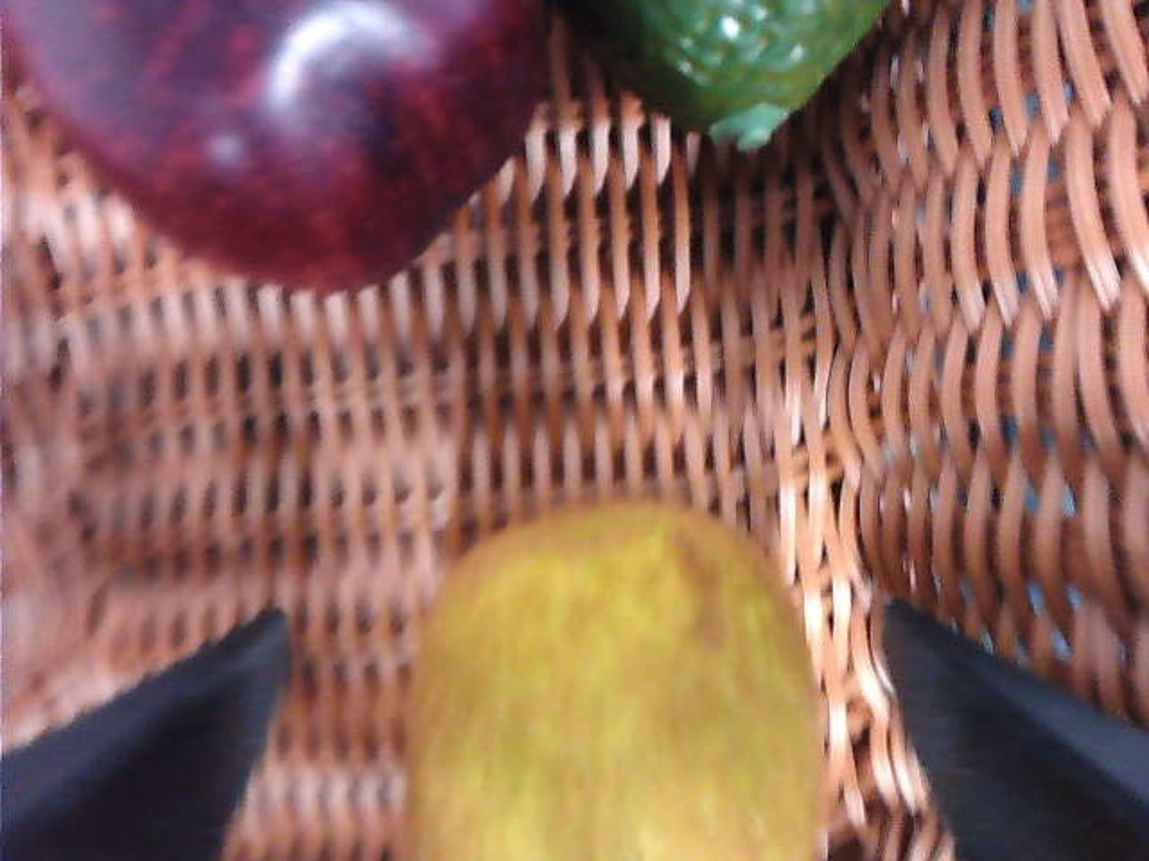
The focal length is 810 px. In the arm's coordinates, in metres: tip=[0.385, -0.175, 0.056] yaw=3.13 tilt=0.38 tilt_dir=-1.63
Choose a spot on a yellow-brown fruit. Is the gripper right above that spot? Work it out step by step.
Yellow-brown fruit: at (611, 689)
Where the gripper would land: (594, 627)
Error right in the image ≈ 0.002 m
Error up in the image ≈ -0.001 m
Image right, in the arm's axes = (cos(yaw), sin(yaw)) = (cos(3.13), sin(3.13)) = (-1.000, 0.012)
Image up, in the arm's axes = (-sin(yaw), cos(yaw)) = (-0.012, -1.000)
Move = error right · image right + error up · image up = 0.002 · (-1.000, 0.012) + (-0.001) · (-0.012, -1.000) = (-0.002, 0.001) m
Target = tip + move = (0.385, -0.175) + (-0.002, 0.001) = (0.383, -0.174) m
Length of the move = √((-0.002)² + 0.001²) = 0.002 m
Lined up (within 0.02 m)? 0.002 < 0.02, so yes
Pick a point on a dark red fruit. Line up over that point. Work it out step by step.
Dark red fruit: at (271, 128)
Where the gripper would land: (594, 627)
Error right in the image ≈ -0.034 m
Error up in the image ≈ 0.062 m
Image right, in the arm's axes = (cos(yaw), sin(yaw)) = (cos(3.13), sin(3.13)) = (-1.000, 0.012)
Image up, in the arm's axes = (-sin(yaw), cos(yaw)) = (-0.012, -1.000)
Move = error right · image right + error up · image up = -0.034 · (-1.000, 0.012) + 0.062 · (-0.012, -1.000) = (0.033, -0.062) m
Target = tip + move = (0.385, -0.175) + (0.033, -0.062) = (0.418, -0.237) m
Length of the move = √(0.033² + (-0.062)²) = 0.070 m
Lined up before moving (within 0.02 m)? 0.070 ≥ 0.02, so no
